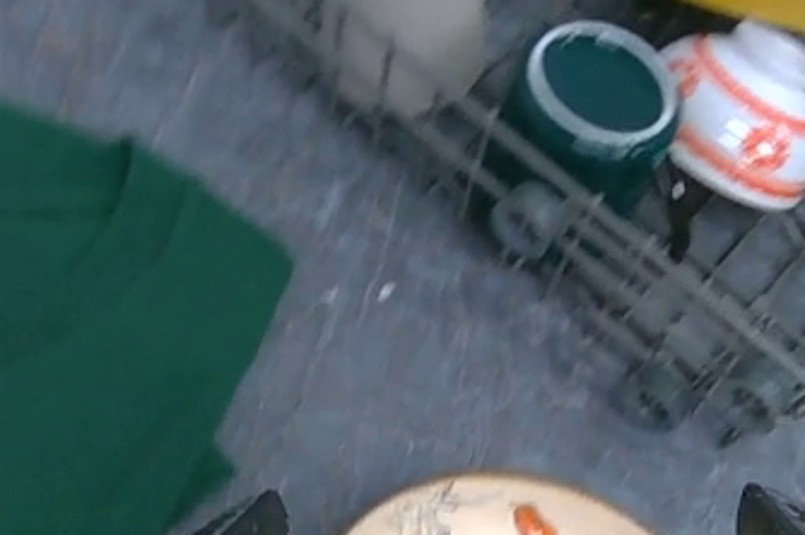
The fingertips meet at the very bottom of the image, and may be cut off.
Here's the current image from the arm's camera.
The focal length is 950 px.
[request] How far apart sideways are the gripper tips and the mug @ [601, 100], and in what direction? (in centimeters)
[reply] From here, 3.8 cm to the right.
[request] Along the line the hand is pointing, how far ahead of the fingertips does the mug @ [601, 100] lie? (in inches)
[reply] Something like 11.3 in.
